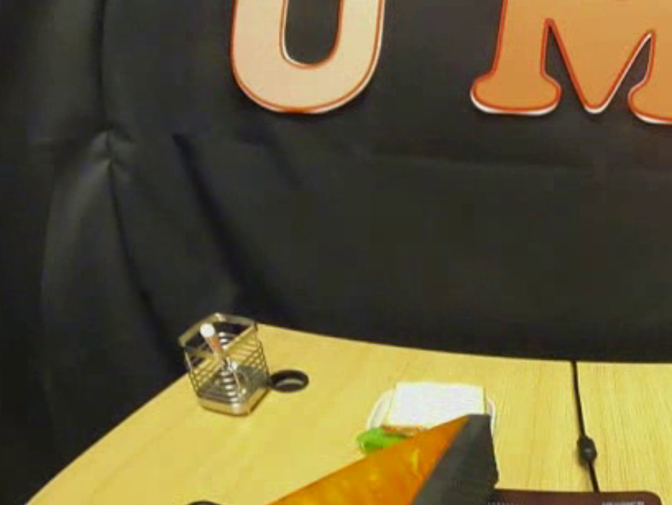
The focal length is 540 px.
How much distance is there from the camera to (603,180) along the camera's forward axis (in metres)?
0.622

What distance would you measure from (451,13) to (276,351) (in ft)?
1.968

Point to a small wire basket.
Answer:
(224, 362)

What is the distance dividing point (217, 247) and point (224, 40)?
40.6 cm

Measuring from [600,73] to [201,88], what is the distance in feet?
2.124

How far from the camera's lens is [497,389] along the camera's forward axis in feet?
2.187

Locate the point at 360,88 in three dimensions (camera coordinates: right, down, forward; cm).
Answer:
(2.3, -25.9, 72.3)

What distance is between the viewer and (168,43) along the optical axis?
853 millimetres

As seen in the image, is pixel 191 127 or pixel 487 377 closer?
pixel 487 377

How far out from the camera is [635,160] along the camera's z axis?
1.953ft

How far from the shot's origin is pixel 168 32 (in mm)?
843

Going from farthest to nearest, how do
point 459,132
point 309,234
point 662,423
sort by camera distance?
1. point 309,234
2. point 459,132
3. point 662,423

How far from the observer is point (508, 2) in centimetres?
57.3

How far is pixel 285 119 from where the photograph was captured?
2.628 feet

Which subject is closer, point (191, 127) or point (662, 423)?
point (662, 423)

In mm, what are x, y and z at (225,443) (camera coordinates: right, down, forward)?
(-155, 244, 579)

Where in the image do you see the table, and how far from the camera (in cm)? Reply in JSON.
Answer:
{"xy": [212, 441], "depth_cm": 58.0}

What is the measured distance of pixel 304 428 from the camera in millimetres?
608

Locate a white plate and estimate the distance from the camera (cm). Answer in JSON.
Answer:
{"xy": [429, 403], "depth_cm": 58.3}

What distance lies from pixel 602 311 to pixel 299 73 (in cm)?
61.3
